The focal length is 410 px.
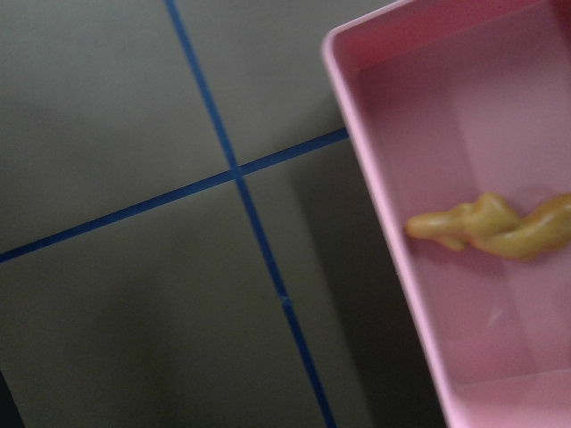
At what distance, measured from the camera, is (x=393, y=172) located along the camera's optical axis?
1.196ft

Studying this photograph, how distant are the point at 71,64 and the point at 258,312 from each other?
32.0 cm

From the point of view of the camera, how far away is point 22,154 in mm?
459

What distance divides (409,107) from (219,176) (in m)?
0.188

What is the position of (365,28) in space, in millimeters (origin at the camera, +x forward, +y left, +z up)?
(272, -52, 123)

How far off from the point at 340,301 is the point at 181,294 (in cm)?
16.8

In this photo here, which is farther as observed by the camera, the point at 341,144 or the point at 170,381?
the point at 170,381

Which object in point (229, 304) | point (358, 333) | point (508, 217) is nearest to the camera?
point (508, 217)

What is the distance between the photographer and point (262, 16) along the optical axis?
14.69 inches

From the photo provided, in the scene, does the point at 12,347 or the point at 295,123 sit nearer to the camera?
the point at 295,123

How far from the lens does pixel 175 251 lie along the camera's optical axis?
434 millimetres

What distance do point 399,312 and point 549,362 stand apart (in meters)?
0.132

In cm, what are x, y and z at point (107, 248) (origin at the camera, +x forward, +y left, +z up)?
(45.4, 19.5, -3.5)

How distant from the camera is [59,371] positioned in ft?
1.637

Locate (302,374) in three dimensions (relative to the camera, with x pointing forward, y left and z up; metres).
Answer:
(0.422, -0.016, -0.161)

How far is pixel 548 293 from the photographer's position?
35.1 cm

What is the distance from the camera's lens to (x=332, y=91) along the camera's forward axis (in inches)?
14.51

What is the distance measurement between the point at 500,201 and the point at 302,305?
0.201 meters

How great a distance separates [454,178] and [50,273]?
44.4 cm

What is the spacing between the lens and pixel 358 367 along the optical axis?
0.406 m

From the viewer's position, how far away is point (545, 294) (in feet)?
1.155

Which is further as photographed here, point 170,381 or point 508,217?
point 170,381

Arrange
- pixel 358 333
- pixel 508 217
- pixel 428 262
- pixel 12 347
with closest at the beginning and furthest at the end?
1. pixel 508 217
2. pixel 428 262
3. pixel 358 333
4. pixel 12 347
